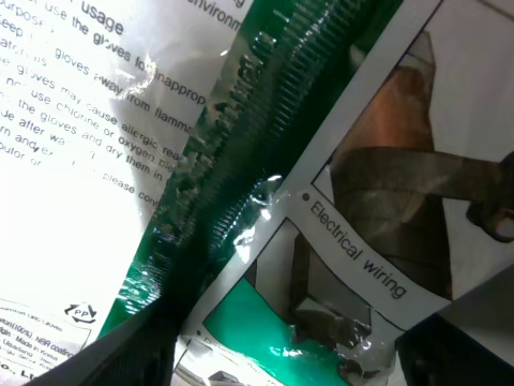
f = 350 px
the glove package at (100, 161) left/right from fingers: Left: 41 millimetres.
